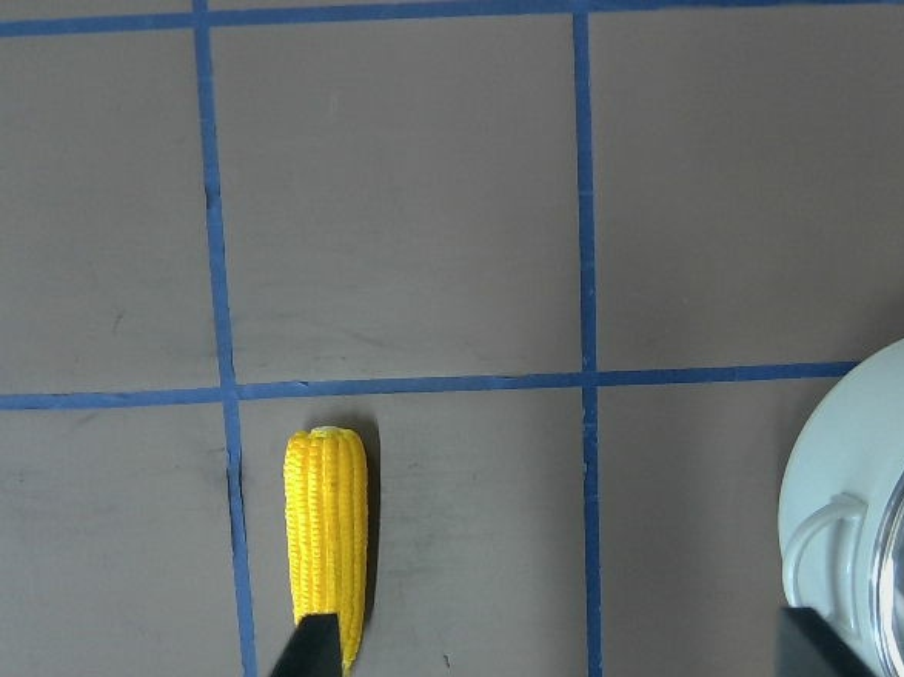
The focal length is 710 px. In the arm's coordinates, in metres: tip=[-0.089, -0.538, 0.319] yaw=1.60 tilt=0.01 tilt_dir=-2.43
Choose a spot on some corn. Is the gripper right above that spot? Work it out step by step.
Corn: at (328, 531)
Spot straight below the gripper: (519, 412)
Gap right in the image ≈ -0.119 m
Gap up in the image ≈ -0.066 m
Image right, in the arm's axes = (cos(yaw), sin(yaw)) = (cos(1.60), sin(1.60)) = (-0.029, 1.000)
Image up, in the arm's axes = (-sin(yaw), cos(yaw)) = (-1.000, -0.029)
Move = gap right · image right + gap up · image up = -0.119 · (-0.029, 1.000) + (-0.066) · (-1.000, -0.029) = (0.069, -0.117) m
Target = tip + move = (-0.089, -0.538) + (0.069, -0.117) = (-0.020, -0.655) m
Length of the move = √(0.069² + (-0.117)²) = 0.136 m
Lined up (within 0.02 m)? 0.136 ≥ 0.02, so no
